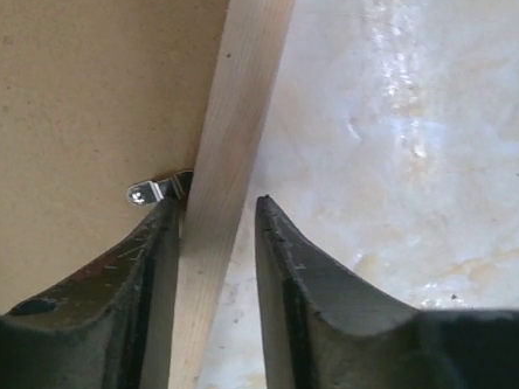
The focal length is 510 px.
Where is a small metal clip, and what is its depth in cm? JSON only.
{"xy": [146, 192], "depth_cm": 15.6}
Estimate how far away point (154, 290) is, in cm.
8.2
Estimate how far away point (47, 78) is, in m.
0.144
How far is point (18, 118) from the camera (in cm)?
14.8
